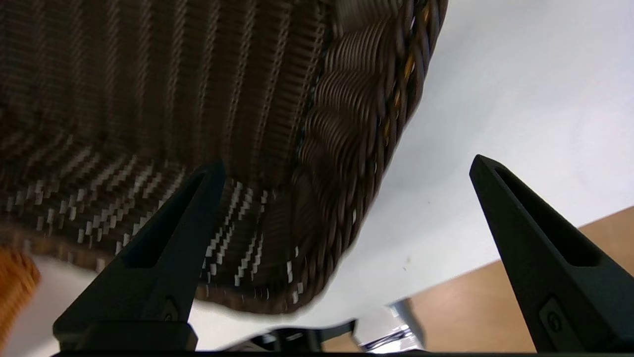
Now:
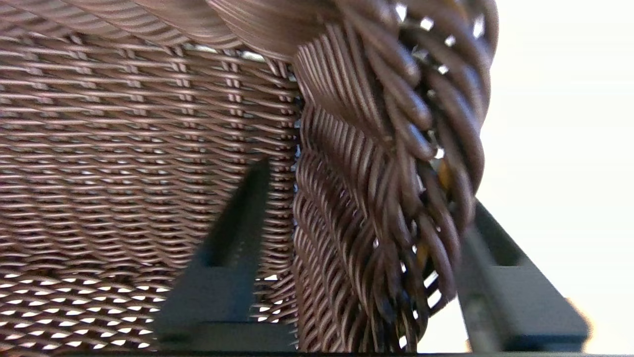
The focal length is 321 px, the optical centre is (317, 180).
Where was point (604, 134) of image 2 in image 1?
[527, 133]
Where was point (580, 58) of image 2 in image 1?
[512, 70]
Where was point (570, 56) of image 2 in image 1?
[505, 67]
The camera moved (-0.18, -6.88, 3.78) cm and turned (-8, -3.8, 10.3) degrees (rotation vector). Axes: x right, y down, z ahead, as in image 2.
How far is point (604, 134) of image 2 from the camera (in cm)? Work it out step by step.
Match in image 1: (527, 133)
Lens distortion: small
Corrected for the turn = (527, 133) rotated by (8, 3.8, -10.3) degrees = (551, 40)
Disparity in y = 40 − 134 = -94 px
Pixels from centre = 40 − 180 = -140 px
Depth = (focal length × move down − pixels from centre × move ahead) / disparity = (321 × (-6.88) − (-140) × 3.78) / (-94) = (-2208.48 − (-529.2)) / (-94) = -1679.28 / (-94) = 17.9 cm
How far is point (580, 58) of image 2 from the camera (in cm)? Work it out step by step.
Match in image 1: (512, 70)
Lens distortion: small
Corrected for the turn = (512, 70) rotated by (8, 3.8, -10.3) degrees = (527, -29)
Disparity in y = -29 − 58 = -87 px
Pixels from centre = -29 − 180 = -209 px
Depth = (focal length × move down − pixels from centre × move ahead) / disparity = (321 × (-6.88) − (-209) × 3.78) / (-87) = (-2208.48 − (-790.02)) / (-87) = -1418.46 / (-87) = 16.3 cm
